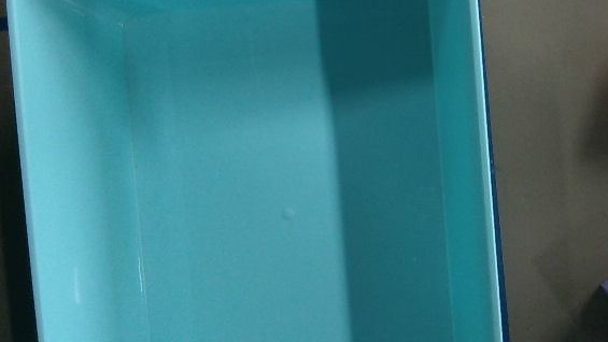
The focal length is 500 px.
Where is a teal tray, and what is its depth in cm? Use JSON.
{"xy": [252, 109], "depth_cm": 35.8}
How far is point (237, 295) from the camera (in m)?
0.362
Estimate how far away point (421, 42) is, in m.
0.350
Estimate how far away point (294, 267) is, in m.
0.360
